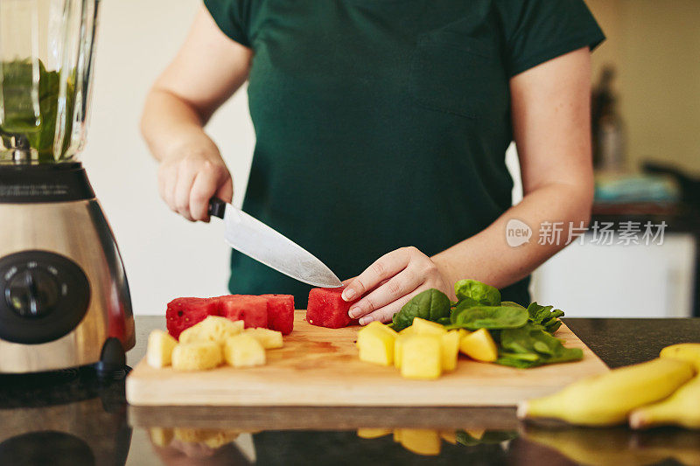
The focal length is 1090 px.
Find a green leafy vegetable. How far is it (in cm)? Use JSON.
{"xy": [533, 347], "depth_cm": 106.7}
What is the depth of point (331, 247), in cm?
147.5
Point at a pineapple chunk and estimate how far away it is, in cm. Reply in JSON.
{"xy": [212, 330], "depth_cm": 107.1}
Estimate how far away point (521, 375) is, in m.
1.038
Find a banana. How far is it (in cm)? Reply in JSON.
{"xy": [611, 394], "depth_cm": 93.8}
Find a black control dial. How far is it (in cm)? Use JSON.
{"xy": [33, 292], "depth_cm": 103.3}
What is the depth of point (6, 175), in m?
1.044
